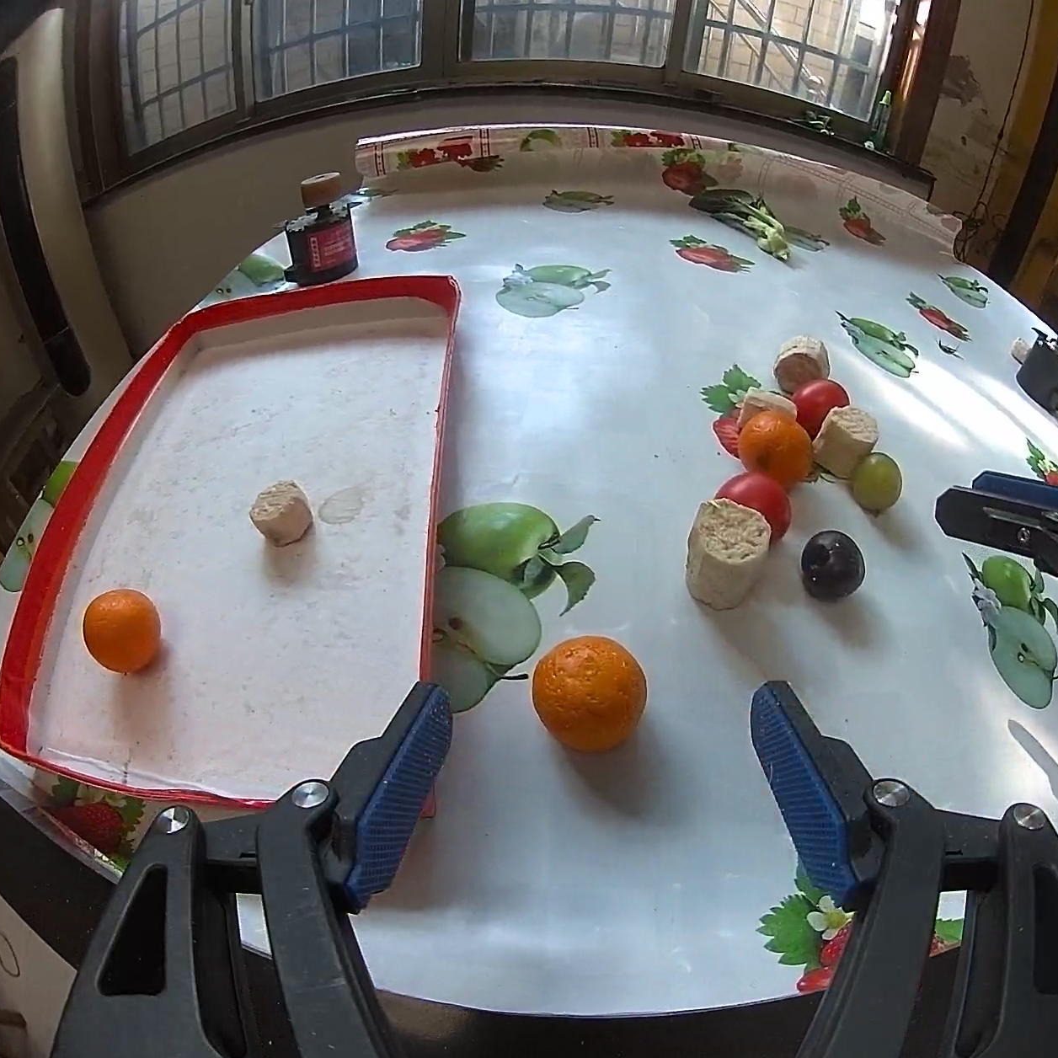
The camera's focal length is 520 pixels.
### If a horizontal line sweeps up the photo from its bottom edge, which would it touch first, the orange near [585, 682] or the dark jar?
The orange

### If the orange near [585, 682]'s image x-coordinate (increasing rightward) were mistakenly reported using the dark jar's, would the value be too large or too small?
Too small

### Which side of the dark jar is the orange near [585, 682] not on, left or right?
Left

### When a scanner sweeps this picture from top to bottom, does it reach the dark jar earlier than the orange near [585, 682]?
Yes

### If a depth image from this camera shows near things brighter, would the orange near [585, 682] appear darker than the dark jar?
No

